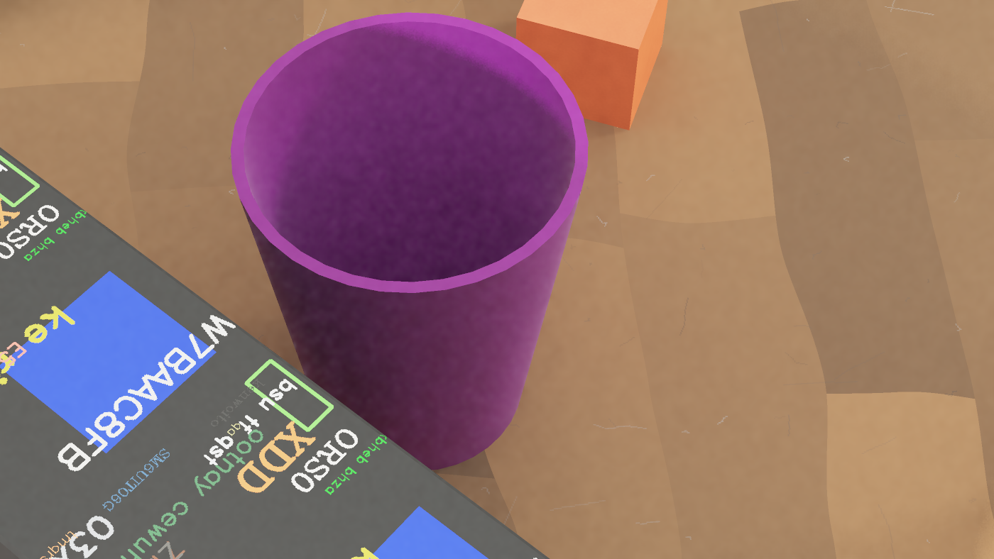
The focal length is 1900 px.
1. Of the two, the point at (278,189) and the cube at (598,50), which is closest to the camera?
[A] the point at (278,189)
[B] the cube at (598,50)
[A]
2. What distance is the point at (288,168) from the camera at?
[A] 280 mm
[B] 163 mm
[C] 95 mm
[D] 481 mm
[D]
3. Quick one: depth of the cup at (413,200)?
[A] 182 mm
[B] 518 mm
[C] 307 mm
[B]
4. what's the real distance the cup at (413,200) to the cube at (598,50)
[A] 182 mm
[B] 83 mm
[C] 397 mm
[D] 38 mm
[B]
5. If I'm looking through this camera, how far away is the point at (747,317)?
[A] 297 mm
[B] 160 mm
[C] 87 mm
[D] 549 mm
[D]
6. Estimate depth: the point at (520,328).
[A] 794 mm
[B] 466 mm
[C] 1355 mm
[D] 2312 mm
[B]
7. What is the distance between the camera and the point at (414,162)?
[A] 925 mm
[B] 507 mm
[B]
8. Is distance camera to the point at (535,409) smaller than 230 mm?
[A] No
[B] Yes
[A]
